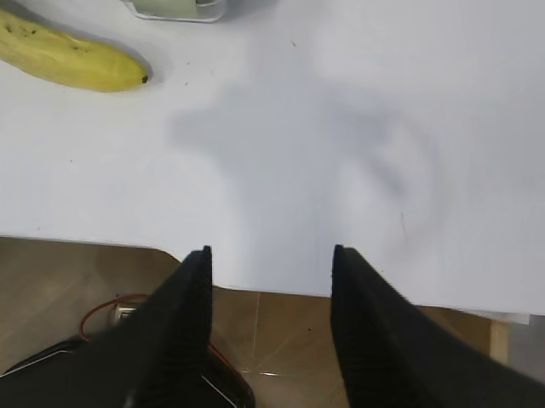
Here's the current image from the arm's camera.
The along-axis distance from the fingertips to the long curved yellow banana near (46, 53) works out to 8.6 inches.
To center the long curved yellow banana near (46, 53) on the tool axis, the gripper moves 6.1 inches to the left and 1.5 inches up.
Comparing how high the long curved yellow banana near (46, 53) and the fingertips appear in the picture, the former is higher.
